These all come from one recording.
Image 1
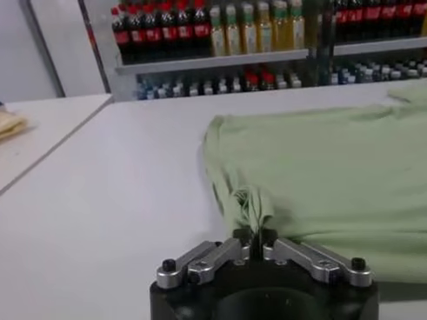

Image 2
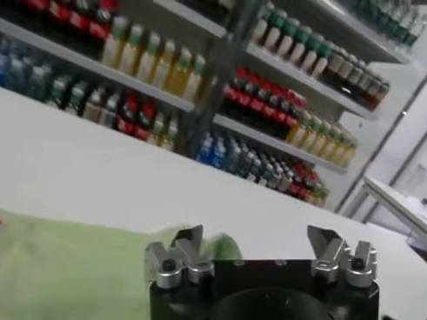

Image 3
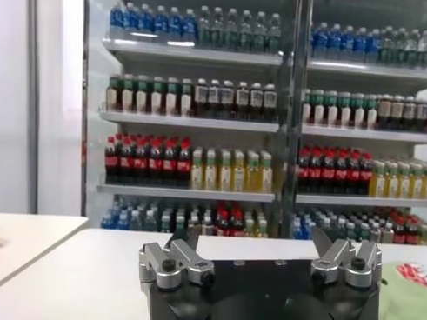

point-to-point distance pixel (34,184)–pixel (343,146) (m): 2.122
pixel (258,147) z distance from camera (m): 1.783
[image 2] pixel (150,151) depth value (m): 0.533
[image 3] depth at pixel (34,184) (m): 2.105
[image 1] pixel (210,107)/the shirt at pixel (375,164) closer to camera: shirt at pixel (375,164)
